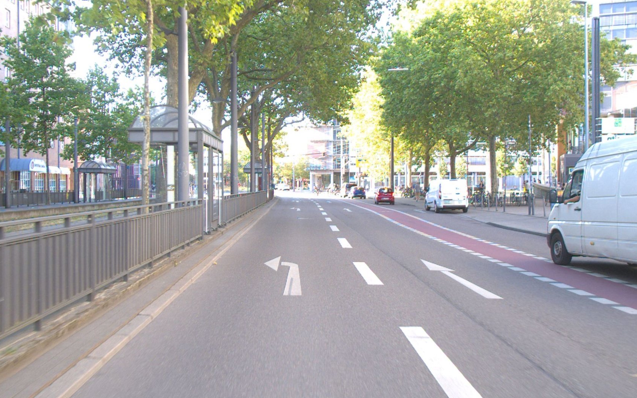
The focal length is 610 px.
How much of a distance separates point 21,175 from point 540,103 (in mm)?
53156

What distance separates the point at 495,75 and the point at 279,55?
1952cm

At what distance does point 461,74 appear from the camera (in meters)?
39.4

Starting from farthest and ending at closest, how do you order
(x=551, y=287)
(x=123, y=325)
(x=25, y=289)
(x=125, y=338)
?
(x=551, y=287)
(x=123, y=325)
(x=125, y=338)
(x=25, y=289)

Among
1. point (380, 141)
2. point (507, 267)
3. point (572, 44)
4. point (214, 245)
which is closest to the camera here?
point (507, 267)

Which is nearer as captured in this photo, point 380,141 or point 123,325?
point 123,325

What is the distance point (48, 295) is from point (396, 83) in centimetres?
4518

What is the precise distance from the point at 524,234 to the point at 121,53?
986 inches

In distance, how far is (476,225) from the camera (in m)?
27.1

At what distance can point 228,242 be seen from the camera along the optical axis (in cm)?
1605

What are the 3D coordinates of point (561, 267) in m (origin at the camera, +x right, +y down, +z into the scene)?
(5.02, 1.35, 12.76)

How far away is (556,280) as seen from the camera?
428 inches

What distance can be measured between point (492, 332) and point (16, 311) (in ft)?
15.7

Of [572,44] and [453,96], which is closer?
[572,44]

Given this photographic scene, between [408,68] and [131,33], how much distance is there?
33084mm

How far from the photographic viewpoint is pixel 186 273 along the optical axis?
10210mm

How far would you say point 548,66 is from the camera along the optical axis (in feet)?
141

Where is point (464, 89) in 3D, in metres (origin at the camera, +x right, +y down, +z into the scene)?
(10.34, -7.39, 43.22)

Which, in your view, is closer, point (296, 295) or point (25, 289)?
point (25, 289)

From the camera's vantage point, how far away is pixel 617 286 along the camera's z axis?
10.4 m

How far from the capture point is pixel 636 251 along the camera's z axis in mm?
10553

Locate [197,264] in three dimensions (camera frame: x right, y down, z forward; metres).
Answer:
(-2.27, 1.18, 11.49)

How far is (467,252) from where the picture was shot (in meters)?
15.4
